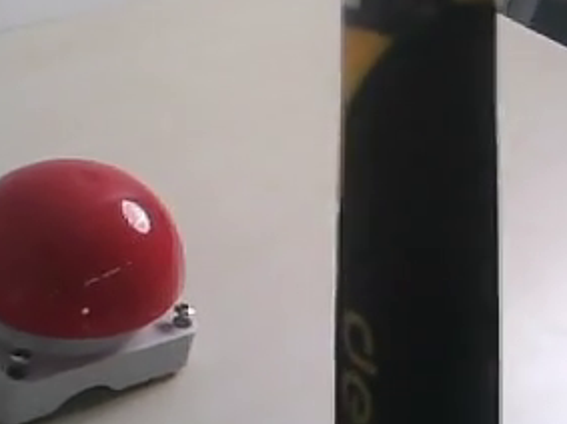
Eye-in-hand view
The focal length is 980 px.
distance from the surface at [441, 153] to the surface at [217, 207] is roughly 44.6 centimetres
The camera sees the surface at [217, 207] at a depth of 52.6 centimetres.
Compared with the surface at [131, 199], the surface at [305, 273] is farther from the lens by 10.7 centimetres.
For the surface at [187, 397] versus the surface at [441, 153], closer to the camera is the surface at [441, 153].
